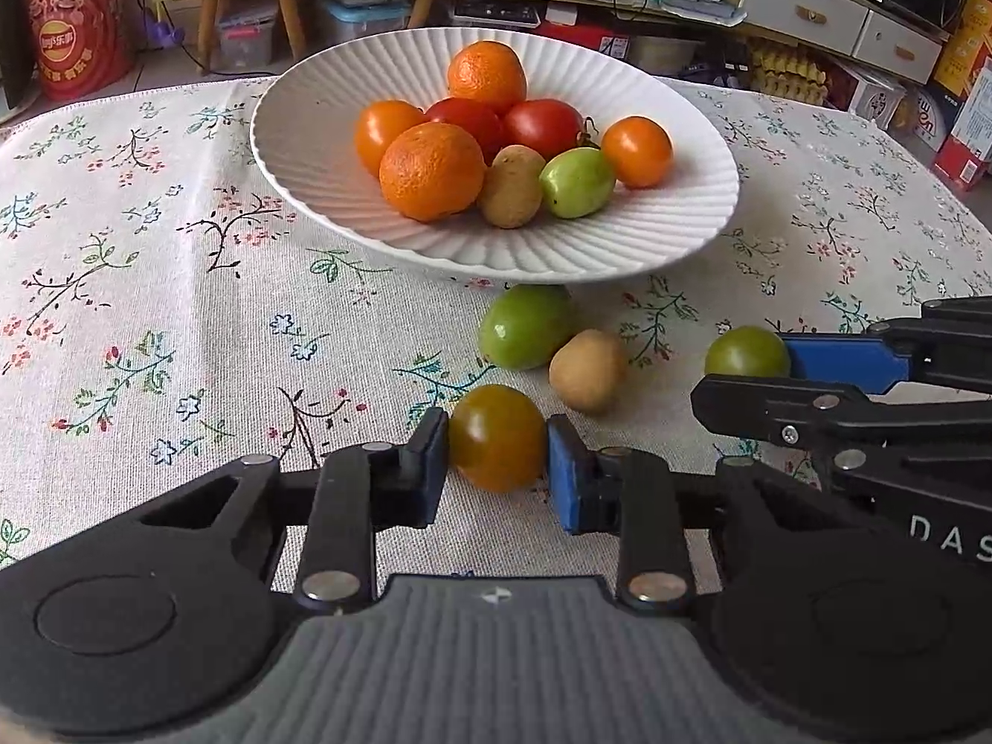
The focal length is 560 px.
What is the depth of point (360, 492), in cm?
8.6
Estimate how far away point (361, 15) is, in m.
0.997
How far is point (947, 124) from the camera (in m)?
1.381
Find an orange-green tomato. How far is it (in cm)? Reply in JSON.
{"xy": [497, 437], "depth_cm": 13.5}
